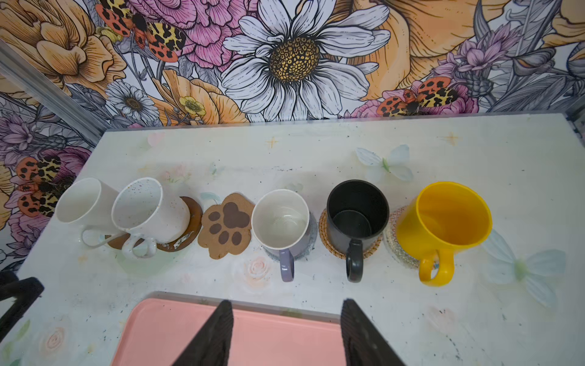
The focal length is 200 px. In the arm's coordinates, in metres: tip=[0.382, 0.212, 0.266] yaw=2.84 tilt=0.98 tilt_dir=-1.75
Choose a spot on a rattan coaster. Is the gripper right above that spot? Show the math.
Rattan coaster: pixel (401, 256)
Spot straight below the gripper: (315, 312)
Gap right in the image ≈ 0.142 m
Gap up in the image ≈ 0.073 m
Image right, in the arm's axes = (cos(yaw), sin(yaw)) = (cos(2.84), sin(2.84)) = (-0.955, 0.297)
Image up, in the arm's axes = (-sin(yaw), cos(yaw)) = (-0.297, -0.955)
Move = gap right × image right + gap up × image up = 0.142 × (-0.955, 0.297) + 0.073 × (-0.297, -0.955) = (-0.157, -0.028) m
Goal = tip + move = (0.382, 0.212) + (-0.157, -0.028) = (0.225, 0.184) m
Distance to move = √((-0.157)² + (-0.028)²) = 0.159 m
Lined up (within 0.02 m)? 0.159 ≥ 0.02, so no
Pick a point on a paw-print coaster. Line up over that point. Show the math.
Paw-print coaster: pixel (224, 235)
Spot straight below the gripper: (315, 312)
Gap right in the image ≈ -0.165 m
Gap up in the image ≈ 0.124 m
Image right, in the arm's axes = (cos(yaw), sin(yaw)) = (cos(2.84), sin(2.84)) = (-0.955, 0.297)
Image up, in the arm's axes = (-sin(yaw), cos(yaw)) = (-0.297, -0.955)
Move = gap right × image right + gap up × image up = -0.165 × (-0.955, 0.297) + 0.124 × (-0.297, -0.955) = (0.121, -0.167) m
Goal = tip + move = (0.382, 0.212) + (0.121, -0.167) = (0.503, 0.045) m
Distance to move = √(0.121² + (-0.167)²) = 0.206 m
Lined up already (within 0.02 m)? 0.206 ≥ 0.02, so no
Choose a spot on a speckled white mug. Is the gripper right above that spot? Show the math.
Speckled white mug: pixel (157, 224)
Spot straight below the gripper: (315, 312)
Gap right in the image ≈ -0.240 m
Gap up in the image ≈ 0.120 m
Image right, in the arm's axes = (cos(yaw), sin(yaw)) = (cos(2.84), sin(2.84)) = (-0.955, 0.297)
Image up, in the arm's axes = (-sin(yaw), cos(yaw)) = (-0.297, -0.955)
Move = gap right × image right + gap up × image up = -0.240 × (-0.955, 0.297) + 0.120 × (-0.297, -0.955) = (0.194, -0.186) m
Goal = tip + move = (0.382, 0.212) + (0.194, -0.186) = (0.576, 0.026) m
Distance to move = √(0.194² + (-0.186)²) = 0.269 m
Lined up (within 0.02 m)? 0.269 ≥ 0.02, so no
